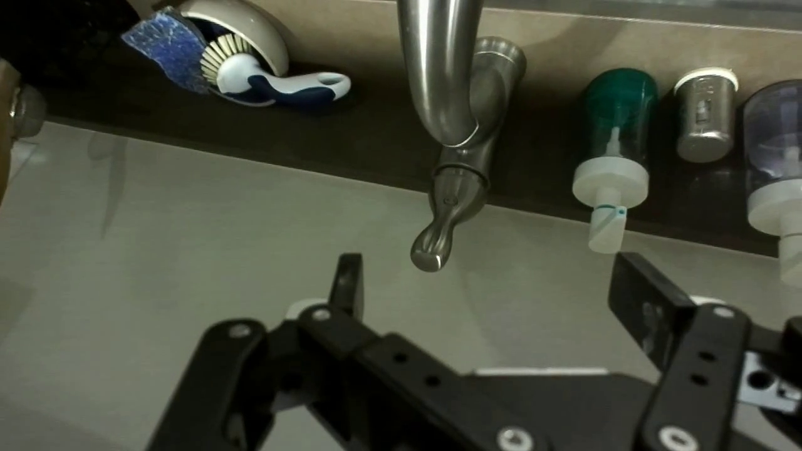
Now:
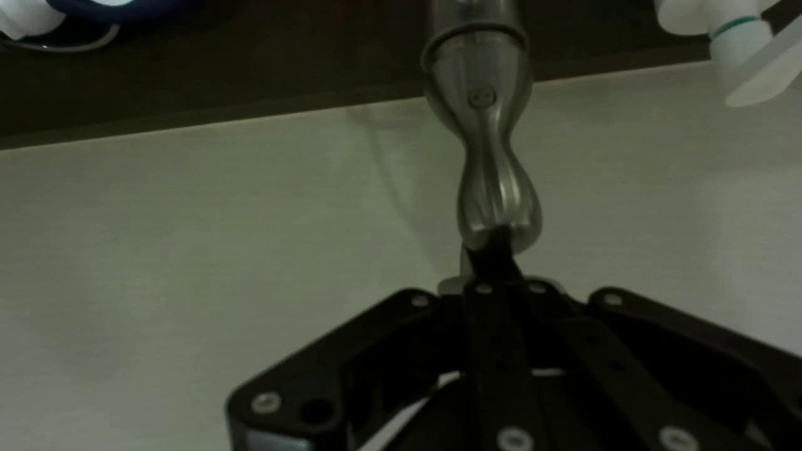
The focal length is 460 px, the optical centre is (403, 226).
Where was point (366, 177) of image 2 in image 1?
[388, 232]
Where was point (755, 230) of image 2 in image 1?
[620, 343]
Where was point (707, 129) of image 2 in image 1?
[607, 270]
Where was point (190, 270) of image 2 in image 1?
[257, 255]
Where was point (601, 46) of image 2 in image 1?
[554, 199]
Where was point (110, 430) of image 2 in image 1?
[165, 341]
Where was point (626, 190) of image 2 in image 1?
[546, 292]
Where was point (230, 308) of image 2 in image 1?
[273, 287]
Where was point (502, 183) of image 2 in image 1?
[439, 240]
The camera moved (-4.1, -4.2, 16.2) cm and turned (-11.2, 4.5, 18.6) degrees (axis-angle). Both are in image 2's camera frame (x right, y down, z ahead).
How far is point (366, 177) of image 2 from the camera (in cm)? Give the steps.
Match in image 1: (388, 232)
Lens distortion: small
Without the rotation = (388, 232) rotated by (11.2, -4.5, -18.6) degrees = (340, 153)
Disparity in x = 340 - 366 = -26 px
Pixels from centre = 340 - 403 = -63 px
Depth = (focal length * move right - pixels from centre * move ahead) / disparity = (460 * (-4.1) - (-63) * 16.2) / (-26) = (-1886 - (-1020.6)) / (-26) = -865.4 / (-26) = 33.3 cm
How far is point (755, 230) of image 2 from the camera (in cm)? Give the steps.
Match in image 1: (620, 343)
Lens distortion: small
Without the rotation = (620, 343) rotated by (11.2, -4.5, -18.6) degrees = (585, 185)
Disparity in x = 585 - 755 = -170 px
Pixels from centre = 585 - 403 = 182 px
Depth = (focal length * move right - pixels from centre * move ahead) / disparity = (460 * (-4.1) - 182 * 16.2) / (-170) = (-1886 - 2948.4) / (-170) = -4834.4 / (-170) = 28.4 cm
